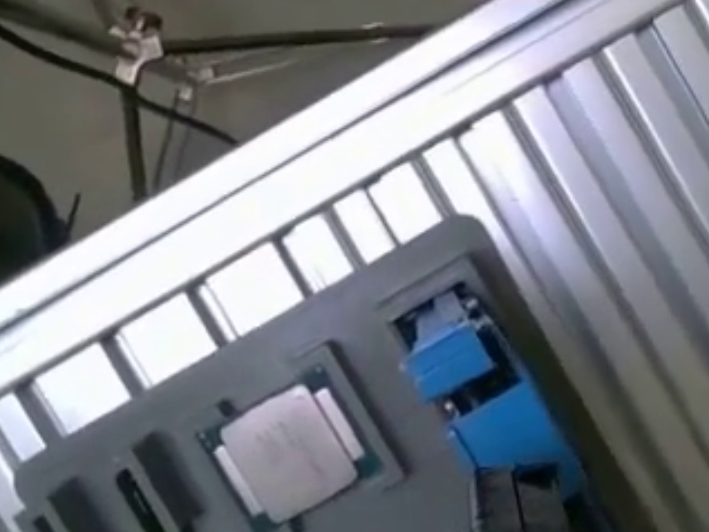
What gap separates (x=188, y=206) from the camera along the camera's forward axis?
1.168 feet

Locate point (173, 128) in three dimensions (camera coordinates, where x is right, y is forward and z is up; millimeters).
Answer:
(-230, 1157, 177)

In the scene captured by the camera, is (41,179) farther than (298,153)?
Yes

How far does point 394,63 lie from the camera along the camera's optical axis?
345 millimetres

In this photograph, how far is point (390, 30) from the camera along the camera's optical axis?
3.731 feet

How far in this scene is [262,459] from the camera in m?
0.336

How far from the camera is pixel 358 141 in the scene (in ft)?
1.141

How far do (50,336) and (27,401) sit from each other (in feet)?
0.090

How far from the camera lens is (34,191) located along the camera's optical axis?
3.805ft

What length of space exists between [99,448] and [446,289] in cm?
14.5

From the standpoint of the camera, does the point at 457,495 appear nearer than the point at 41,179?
Yes

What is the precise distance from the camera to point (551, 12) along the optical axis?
340mm

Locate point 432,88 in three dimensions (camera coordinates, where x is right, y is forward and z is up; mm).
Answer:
(31, 344, 70)

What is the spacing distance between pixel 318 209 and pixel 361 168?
0.076 ft

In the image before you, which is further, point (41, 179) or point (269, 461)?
point (41, 179)

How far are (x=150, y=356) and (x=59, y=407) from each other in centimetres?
4.1

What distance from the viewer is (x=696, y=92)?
13.22 inches

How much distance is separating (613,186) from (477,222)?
0.056 meters

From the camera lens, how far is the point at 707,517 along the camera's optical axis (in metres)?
0.334

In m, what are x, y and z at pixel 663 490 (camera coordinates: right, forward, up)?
(0.119, 0.335, -0.087)

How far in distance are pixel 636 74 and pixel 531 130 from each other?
0.155 feet
